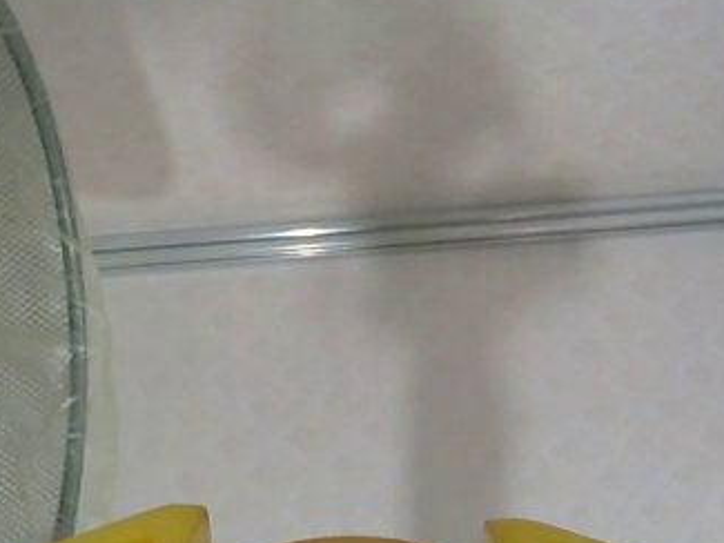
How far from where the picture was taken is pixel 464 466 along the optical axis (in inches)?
33.48

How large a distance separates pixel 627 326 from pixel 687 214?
14.1cm

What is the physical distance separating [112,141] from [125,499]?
34.2 cm

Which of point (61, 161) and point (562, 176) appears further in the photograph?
point (562, 176)

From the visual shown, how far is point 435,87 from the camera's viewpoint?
2.414 feet

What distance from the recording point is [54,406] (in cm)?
40.7

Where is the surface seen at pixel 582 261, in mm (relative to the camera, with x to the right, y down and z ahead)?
(236, -10, 943)

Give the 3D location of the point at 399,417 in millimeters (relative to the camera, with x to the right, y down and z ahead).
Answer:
(38, 146, 872)

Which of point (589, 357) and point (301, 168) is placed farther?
point (589, 357)

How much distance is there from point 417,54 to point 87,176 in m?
0.339

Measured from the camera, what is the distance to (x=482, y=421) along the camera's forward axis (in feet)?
2.852

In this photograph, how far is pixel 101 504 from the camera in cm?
40.3

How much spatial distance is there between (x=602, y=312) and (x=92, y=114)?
54.3 cm

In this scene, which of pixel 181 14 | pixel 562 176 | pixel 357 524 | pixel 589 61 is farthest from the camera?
pixel 562 176

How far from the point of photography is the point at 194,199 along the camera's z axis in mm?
874

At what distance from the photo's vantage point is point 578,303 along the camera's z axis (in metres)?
0.923

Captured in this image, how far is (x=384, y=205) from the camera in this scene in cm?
91.7

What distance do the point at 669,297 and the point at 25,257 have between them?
704mm

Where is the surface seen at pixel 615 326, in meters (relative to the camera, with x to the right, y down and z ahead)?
(0.264, 0.057, 0.912)

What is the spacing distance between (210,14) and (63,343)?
0.313 m

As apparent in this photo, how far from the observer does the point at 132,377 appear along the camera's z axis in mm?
888

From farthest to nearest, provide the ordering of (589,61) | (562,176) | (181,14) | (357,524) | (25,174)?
(562,176) > (357,524) > (589,61) > (181,14) > (25,174)

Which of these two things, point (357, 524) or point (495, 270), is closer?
point (357, 524)
